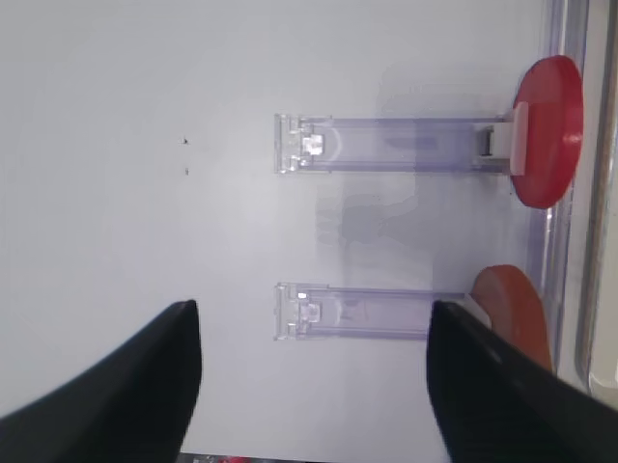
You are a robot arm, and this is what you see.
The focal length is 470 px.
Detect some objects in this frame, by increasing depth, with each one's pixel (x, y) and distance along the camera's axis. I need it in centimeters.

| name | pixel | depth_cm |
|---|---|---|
| red round disc | [514, 307] | 23.2 |
| red round disc | [551, 89] | 23.3 |
| clear plastic rail | [302, 144] | 31.3 |
| clear plastic rail | [302, 311] | 32.6 |

